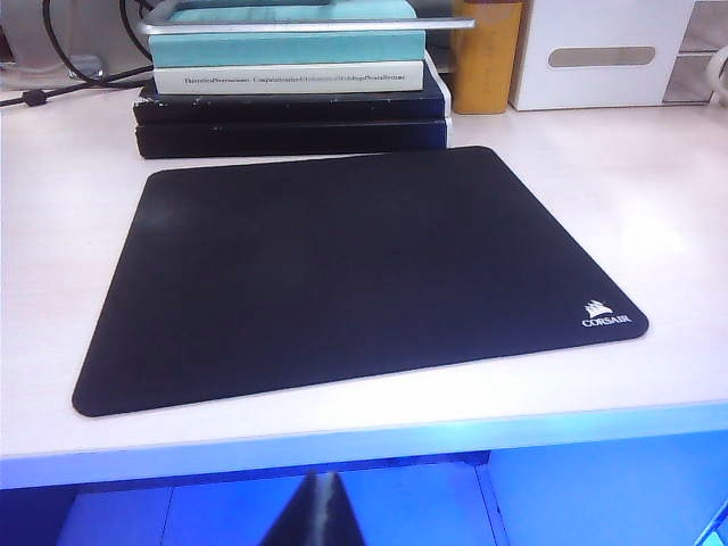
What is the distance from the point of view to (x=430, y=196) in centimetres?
42.5

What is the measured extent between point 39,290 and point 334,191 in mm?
222

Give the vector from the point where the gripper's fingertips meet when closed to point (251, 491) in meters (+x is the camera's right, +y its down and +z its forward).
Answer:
(-0.239, 0.406, 0.963)

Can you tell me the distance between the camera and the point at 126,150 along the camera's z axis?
502mm

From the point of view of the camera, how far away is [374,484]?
42.94 inches

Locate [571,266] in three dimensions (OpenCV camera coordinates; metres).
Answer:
(0.133, -0.005, 0.349)

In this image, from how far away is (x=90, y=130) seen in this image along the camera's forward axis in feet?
1.776

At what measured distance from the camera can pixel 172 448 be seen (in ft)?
0.799

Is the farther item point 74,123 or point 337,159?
point 74,123

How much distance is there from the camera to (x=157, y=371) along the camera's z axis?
27.5 centimetres

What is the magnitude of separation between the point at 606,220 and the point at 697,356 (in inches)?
5.66

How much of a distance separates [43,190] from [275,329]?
0.920 ft

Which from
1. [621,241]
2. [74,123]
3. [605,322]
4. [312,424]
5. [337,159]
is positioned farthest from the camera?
[74,123]

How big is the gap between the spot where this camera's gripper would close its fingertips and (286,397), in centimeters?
17.5

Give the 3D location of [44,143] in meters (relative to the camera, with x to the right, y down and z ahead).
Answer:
(-0.326, -0.129, 0.514)

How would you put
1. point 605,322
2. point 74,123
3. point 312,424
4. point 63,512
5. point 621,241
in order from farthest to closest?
point 63,512 > point 74,123 > point 621,241 > point 605,322 > point 312,424

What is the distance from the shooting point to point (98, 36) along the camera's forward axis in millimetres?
664

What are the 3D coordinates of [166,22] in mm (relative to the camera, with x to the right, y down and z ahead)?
(-189, -230, 473)

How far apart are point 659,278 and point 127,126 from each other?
520 mm

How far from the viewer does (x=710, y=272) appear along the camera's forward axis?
1.146 ft

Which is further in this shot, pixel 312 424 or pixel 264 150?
pixel 264 150

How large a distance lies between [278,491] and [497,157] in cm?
85.3

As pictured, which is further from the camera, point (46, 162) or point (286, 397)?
point (46, 162)

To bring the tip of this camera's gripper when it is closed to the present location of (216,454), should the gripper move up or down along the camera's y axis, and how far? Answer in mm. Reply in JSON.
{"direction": "down", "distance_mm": 48}

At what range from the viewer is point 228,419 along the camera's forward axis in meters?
0.254

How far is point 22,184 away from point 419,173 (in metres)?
0.344

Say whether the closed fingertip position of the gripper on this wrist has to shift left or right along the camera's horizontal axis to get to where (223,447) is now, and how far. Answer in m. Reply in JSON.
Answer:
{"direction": "left", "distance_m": 0.062}
